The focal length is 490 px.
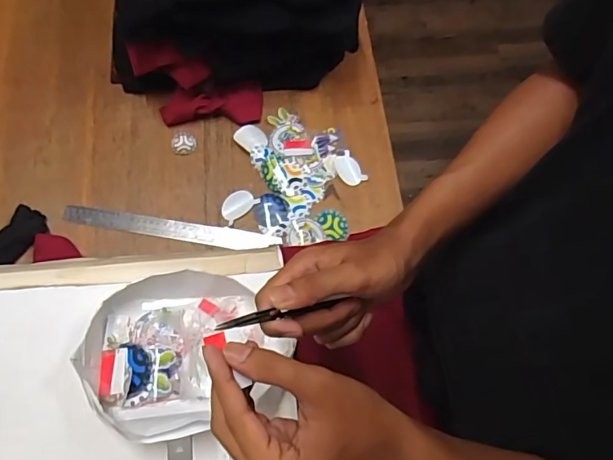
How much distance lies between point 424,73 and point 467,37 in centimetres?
25.6

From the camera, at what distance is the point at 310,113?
2.652 ft

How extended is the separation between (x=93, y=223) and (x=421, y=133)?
127.1 centimetres

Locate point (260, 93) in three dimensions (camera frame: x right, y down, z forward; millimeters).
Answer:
(-75, -222, 794)

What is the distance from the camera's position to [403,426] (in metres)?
0.312

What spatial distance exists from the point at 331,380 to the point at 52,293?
36.4 centimetres

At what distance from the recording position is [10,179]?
2.404 ft

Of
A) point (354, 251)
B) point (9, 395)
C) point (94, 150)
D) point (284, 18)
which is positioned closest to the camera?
point (354, 251)

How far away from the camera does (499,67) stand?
1.852 meters

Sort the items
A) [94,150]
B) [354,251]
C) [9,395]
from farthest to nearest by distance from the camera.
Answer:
[94,150], [9,395], [354,251]

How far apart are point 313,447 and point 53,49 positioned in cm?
80.4

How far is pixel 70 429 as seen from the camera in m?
0.487

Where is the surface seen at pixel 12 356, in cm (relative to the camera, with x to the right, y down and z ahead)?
(-30.1, 12.9, 50.2)

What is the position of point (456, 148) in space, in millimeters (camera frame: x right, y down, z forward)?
(526, -285, 1718)

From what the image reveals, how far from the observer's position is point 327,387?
11.95 inches

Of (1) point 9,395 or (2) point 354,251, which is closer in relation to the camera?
(2) point 354,251

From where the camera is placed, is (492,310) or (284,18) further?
(284,18)

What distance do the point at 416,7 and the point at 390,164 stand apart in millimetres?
1340

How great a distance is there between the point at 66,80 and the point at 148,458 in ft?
2.032

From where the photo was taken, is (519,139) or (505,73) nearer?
(519,139)

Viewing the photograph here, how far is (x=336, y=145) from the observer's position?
79.3 cm

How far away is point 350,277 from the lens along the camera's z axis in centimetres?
34.9

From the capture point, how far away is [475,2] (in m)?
1.947
